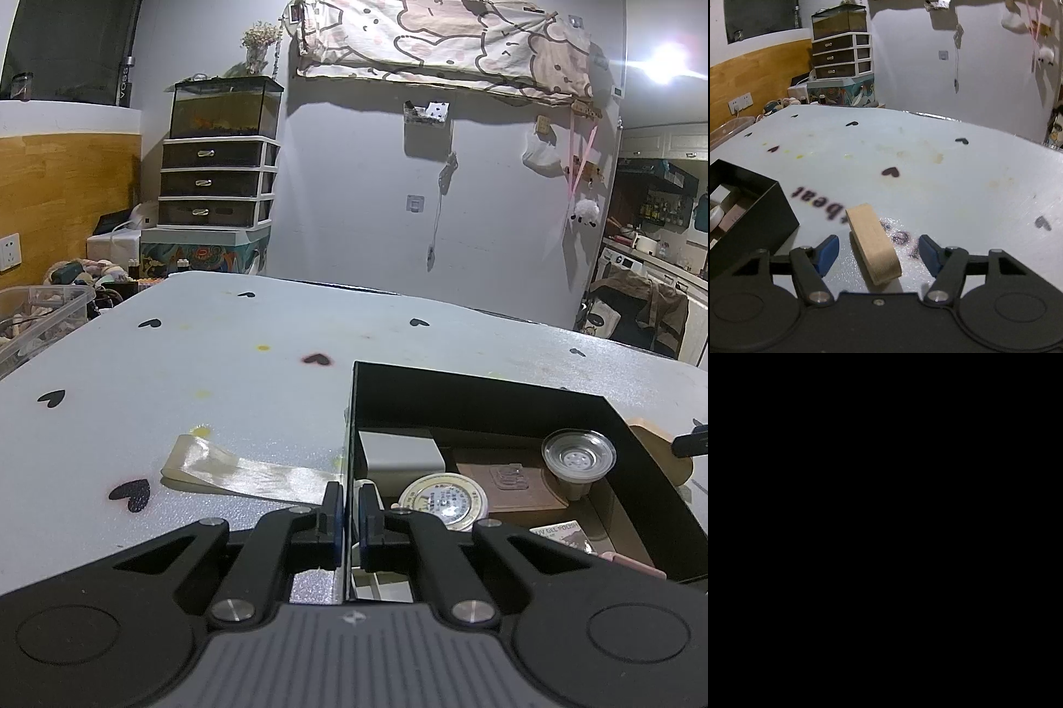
Give me the depth of the white heart-printed table at (930, 168).
A) 0.309 m
B) 0.163 m
Answer:
A
Which is farther out, the tan wooden oval block at (874, 241) or the spot at (855, 75)?
A) the spot at (855, 75)
B) the tan wooden oval block at (874, 241)
Answer:
A
Next: depth of the open black rectangular box at (773, 209) minus depth of the spot at (729, 303).
A) 0.102 m
B) 0.148 m
C) 0.070 m
Answer:
B
Check: the spot at (1021, 74) nearer than 0.4 m to camera?
A) No
B) Yes
Answer:
A
